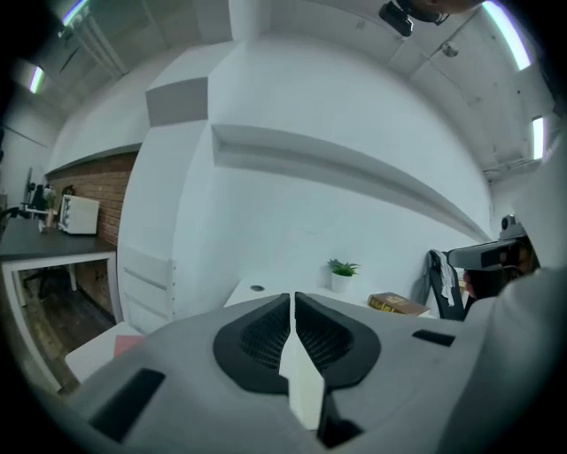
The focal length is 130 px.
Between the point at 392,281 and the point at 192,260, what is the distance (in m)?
1.259

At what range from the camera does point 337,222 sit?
0.734 m

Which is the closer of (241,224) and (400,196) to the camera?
(241,224)

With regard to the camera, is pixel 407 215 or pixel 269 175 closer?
pixel 269 175

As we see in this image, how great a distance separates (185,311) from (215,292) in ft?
0.612

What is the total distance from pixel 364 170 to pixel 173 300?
1.234m

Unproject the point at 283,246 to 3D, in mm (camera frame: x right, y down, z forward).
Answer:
(-15, 105, 692)

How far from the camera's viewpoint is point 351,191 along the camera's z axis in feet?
2.475

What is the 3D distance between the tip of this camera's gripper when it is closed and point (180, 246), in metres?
0.593

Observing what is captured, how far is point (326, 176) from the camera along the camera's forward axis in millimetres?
739

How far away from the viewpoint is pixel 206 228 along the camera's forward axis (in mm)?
647

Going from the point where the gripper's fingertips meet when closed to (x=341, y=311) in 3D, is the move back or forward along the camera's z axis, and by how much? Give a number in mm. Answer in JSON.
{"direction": "back", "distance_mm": 37}

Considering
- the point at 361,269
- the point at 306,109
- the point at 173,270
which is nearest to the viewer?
the point at 173,270

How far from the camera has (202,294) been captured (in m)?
0.623

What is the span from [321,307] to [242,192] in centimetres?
69.3

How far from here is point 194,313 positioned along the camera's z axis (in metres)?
0.586

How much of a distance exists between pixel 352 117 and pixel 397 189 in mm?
600

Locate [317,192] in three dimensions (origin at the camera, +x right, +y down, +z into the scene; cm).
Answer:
(17.2, -19.1, 72.8)

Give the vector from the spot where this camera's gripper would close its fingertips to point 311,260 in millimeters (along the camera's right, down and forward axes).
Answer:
(125, 128, 596)

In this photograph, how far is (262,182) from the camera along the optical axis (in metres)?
0.694

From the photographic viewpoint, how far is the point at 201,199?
1.983ft

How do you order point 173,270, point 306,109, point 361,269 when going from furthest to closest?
1. point 361,269
2. point 306,109
3. point 173,270

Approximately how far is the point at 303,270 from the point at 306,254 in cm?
9.4

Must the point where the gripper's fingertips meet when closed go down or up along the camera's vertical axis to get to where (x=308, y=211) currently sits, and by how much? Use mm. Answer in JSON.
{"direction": "up", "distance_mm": 137}

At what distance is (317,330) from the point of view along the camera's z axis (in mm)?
77

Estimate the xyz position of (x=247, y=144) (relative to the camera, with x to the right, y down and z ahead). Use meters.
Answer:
(-0.227, -0.474, 0.688)

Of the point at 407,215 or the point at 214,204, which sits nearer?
the point at 214,204
